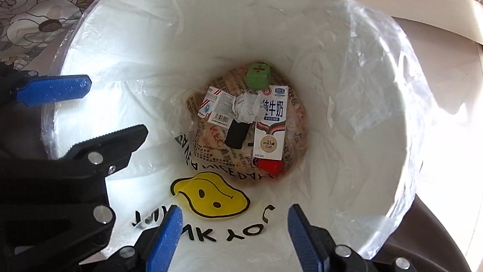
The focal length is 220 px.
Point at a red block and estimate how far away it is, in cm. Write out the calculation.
Position in the image: (271, 166)
Edges: (257, 167), (283, 169)
Size in the image = sqrt((283 - 257)^2 + (169 - 167)^2) = 26 px
True size ≈ 4.2 cm
Depth = focal length * true size / size in the image = 220 * 4.2 / 26 = 35.5 cm
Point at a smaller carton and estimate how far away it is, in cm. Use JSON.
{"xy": [219, 106], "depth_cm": 33.0}
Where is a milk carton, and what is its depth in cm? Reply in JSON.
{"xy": [272, 123], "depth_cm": 33.5}
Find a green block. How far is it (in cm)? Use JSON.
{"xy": [259, 75], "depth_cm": 31.0}
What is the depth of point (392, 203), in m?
0.09
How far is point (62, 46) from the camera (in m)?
0.12
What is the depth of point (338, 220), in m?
0.13
